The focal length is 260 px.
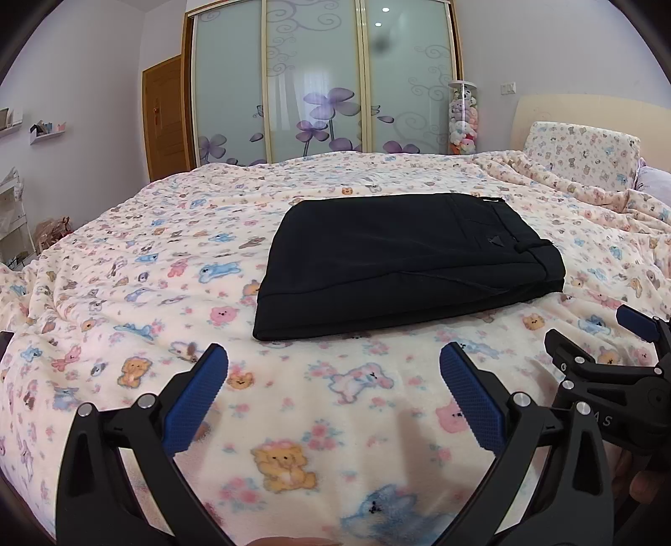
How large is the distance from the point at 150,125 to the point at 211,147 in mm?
1418

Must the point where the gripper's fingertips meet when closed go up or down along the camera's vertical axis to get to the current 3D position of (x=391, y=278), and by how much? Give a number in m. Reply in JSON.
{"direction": "up", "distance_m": 0.031}

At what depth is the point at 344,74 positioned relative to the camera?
1691 millimetres

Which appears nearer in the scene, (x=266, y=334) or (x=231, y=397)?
(x=231, y=397)

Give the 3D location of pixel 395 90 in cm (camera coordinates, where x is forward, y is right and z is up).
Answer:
(176.1, 51.5, 156.6)

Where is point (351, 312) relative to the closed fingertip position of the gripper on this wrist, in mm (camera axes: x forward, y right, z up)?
(59, 12, 6)

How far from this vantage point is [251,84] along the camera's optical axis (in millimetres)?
1702

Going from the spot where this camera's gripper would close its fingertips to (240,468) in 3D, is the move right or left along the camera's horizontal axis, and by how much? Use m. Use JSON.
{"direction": "left", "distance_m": 0.046}

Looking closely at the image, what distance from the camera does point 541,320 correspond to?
0.178 m

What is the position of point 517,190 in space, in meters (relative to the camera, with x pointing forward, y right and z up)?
(0.606, 0.554, 0.253)

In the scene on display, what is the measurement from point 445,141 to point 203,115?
2.235m

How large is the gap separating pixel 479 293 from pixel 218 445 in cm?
21.1

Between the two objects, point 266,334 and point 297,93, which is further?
point 297,93

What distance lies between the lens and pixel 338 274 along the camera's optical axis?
0.214m

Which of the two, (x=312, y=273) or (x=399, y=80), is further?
(x=399, y=80)

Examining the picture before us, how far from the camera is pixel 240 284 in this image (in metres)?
0.253

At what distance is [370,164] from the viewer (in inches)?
40.45

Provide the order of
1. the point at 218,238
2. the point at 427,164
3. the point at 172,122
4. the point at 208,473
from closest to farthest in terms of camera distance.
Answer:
1. the point at 208,473
2. the point at 218,238
3. the point at 427,164
4. the point at 172,122

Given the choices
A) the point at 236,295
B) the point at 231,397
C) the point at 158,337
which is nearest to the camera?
the point at 231,397

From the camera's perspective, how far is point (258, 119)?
188.1cm

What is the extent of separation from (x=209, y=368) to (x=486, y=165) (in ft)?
3.904

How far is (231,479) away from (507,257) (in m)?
0.278

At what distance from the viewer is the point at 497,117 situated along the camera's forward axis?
133.6 cm

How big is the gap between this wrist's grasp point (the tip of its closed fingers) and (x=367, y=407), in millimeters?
43

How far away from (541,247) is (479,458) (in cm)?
24.1

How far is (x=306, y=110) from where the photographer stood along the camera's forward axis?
6.083 feet

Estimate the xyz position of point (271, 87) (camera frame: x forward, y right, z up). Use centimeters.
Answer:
(173.1, -54.2, 158.7)
